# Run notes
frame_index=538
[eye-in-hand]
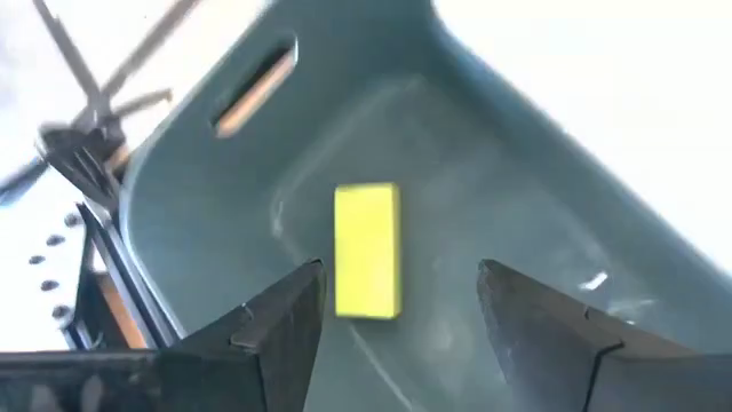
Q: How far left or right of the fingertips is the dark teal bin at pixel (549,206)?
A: Taken left-right from the claw, the dark teal bin at pixel (549,206) is located 2.9 inches to the right.
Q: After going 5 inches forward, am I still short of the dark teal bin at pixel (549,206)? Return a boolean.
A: False
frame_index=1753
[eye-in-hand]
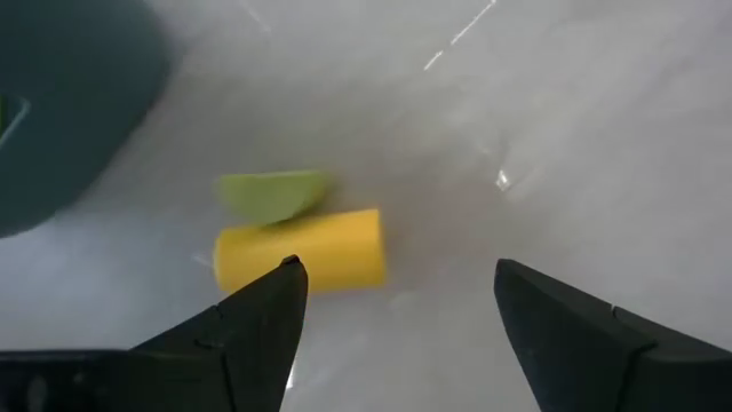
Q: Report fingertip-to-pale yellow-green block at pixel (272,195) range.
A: Measured at the fingertips, my distance to the pale yellow-green block at pixel (272,195) is 2.4 inches.
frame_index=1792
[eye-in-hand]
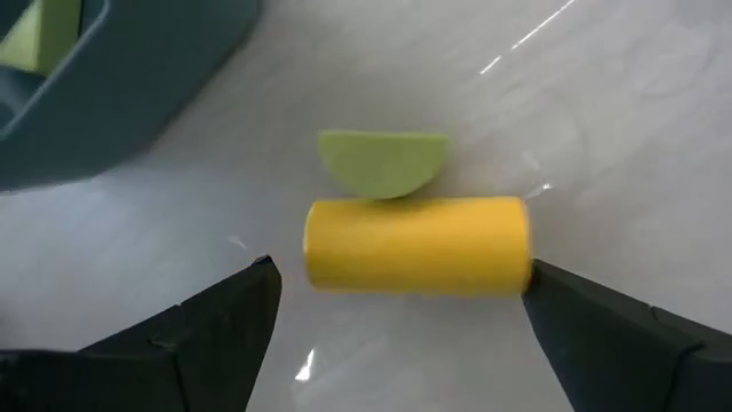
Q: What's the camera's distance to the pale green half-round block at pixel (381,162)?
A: From the lens, the pale green half-round block at pixel (381,162) is about 4.3 inches away.
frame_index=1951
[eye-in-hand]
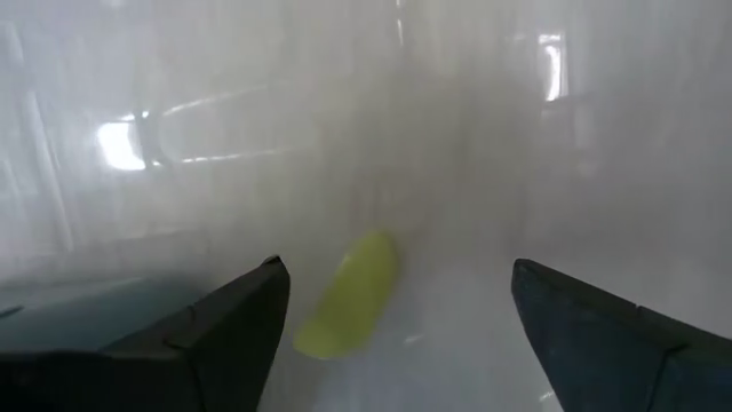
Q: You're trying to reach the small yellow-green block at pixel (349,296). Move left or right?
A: For alignment with the small yellow-green block at pixel (349,296), the direction of travel is left.
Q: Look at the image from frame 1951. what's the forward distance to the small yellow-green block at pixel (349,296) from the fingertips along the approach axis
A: In the gripper's forward direction, the gap from the tips to the small yellow-green block at pixel (349,296) measures 1.0 inches.
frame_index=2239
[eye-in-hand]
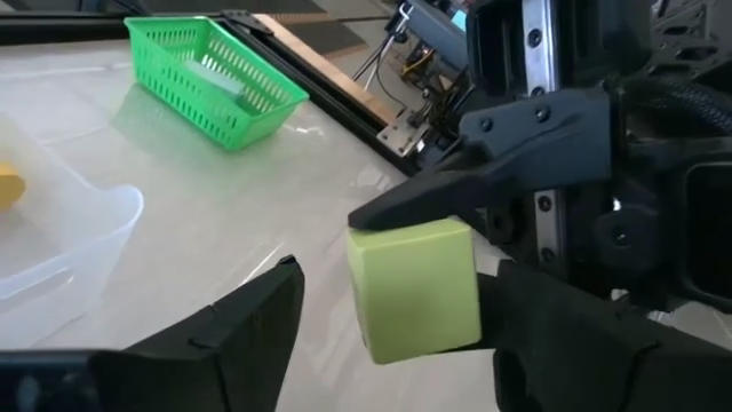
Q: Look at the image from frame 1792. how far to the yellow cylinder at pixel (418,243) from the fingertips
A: Measured from the fingertips, the yellow cylinder at pixel (418,243) is 0.4 inches away.
